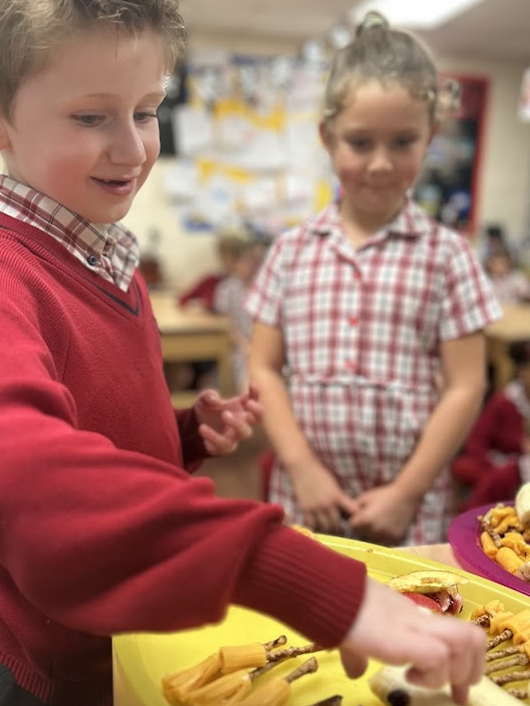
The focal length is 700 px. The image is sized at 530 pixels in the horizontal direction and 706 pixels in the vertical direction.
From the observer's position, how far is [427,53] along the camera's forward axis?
1089 mm

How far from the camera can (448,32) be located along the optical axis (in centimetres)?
525

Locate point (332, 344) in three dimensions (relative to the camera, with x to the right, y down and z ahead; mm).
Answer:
(114, -14, 1172)

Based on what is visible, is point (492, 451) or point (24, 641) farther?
point (492, 451)

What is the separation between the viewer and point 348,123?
106 cm

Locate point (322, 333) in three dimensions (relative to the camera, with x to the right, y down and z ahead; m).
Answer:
(0.10, -0.03, 1.18)

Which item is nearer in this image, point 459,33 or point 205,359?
point 205,359

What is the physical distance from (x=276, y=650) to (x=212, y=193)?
17.0 feet

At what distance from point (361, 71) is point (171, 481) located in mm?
818

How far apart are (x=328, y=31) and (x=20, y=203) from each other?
5.22 m

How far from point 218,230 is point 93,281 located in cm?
508

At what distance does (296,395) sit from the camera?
121 centimetres

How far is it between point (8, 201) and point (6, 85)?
0.10 m

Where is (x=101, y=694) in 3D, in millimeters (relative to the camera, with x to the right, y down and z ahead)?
(-153, 319, 632)

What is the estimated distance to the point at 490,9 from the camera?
470 centimetres

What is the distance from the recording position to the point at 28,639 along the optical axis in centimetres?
60

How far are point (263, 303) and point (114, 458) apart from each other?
33.6 inches

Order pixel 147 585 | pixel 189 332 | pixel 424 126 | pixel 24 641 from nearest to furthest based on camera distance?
pixel 147 585
pixel 24 641
pixel 424 126
pixel 189 332

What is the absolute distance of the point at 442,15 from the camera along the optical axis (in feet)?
16.0

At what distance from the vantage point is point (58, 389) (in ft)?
1.48

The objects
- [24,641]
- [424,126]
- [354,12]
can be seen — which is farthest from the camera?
[354,12]

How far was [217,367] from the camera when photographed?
392 centimetres

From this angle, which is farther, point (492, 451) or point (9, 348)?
point (492, 451)
